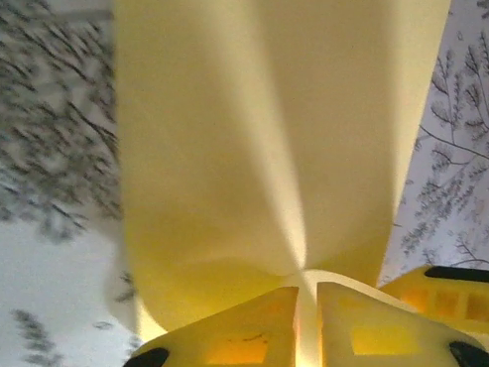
the paper seen at (x=279, y=101) approach depth from the fingertips ... 3.1 cm.
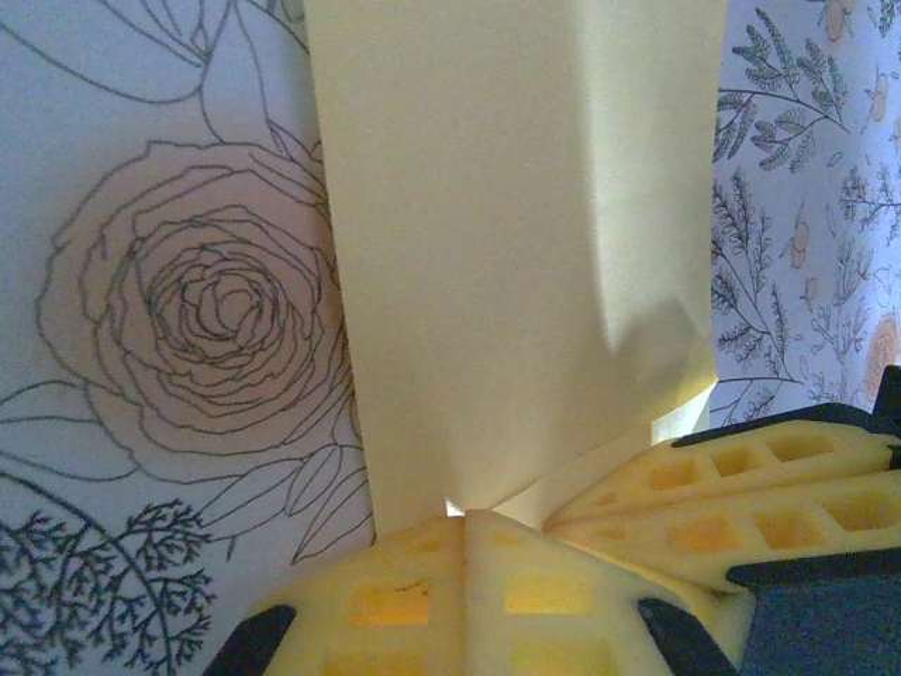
the paper seen at (x=521, y=240) approach depth from the fingertips ... 2.1 cm.
